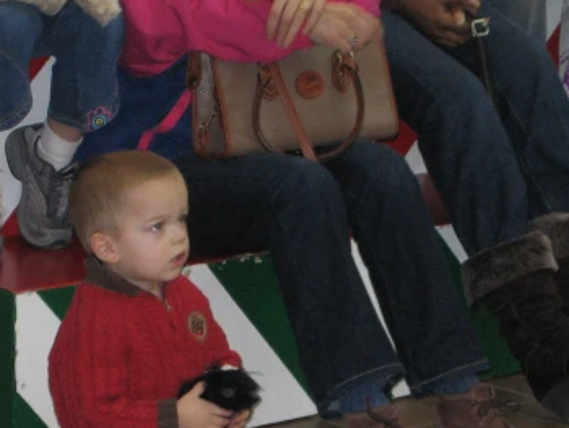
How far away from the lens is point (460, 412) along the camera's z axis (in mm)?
6608

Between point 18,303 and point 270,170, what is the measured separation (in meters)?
0.57

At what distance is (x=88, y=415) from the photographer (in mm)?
5642

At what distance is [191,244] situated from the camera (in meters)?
6.81

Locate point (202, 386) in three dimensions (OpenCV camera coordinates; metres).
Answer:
(-0.15, 0.31, 5.69)

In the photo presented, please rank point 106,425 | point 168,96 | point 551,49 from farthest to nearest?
1. point 551,49
2. point 168,96
3. point 106,425

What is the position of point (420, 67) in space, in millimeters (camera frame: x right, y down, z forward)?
(304, -327, 7180)

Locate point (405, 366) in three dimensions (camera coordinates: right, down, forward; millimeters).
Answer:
(251, 317, 6659)

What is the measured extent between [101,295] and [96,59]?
2.88 ft

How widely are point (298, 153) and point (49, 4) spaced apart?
655mm

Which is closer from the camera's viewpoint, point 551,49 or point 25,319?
point 25,319

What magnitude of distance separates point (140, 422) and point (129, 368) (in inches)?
6.5

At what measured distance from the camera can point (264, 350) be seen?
7123 millimetres

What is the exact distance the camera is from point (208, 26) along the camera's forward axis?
645 centimetres

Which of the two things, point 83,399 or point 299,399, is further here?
point 299,399

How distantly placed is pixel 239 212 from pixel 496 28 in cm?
124

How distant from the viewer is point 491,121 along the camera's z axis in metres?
7.04

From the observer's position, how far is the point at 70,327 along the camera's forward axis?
19.1ft

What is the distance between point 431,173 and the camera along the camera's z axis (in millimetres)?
7199

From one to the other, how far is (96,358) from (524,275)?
1.50m

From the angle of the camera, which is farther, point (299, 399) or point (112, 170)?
point (299, 399)

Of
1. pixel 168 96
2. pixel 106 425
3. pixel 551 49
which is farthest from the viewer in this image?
pixel 551 49

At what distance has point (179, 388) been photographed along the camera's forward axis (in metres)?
5.78
